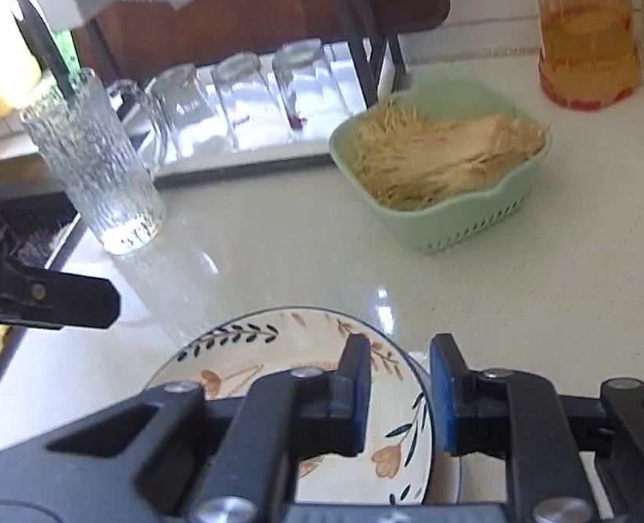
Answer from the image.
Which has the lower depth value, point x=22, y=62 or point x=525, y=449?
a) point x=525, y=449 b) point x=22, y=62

a

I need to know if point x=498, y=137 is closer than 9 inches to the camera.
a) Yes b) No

b

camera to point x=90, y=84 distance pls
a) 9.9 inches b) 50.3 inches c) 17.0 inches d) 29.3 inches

c

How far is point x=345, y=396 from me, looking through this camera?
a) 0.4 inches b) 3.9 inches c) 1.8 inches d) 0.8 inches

b

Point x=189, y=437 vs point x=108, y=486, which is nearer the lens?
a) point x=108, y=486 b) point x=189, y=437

a

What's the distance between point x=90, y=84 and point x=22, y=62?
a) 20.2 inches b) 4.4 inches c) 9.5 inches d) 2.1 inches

a

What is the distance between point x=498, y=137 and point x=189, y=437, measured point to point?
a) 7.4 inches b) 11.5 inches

b

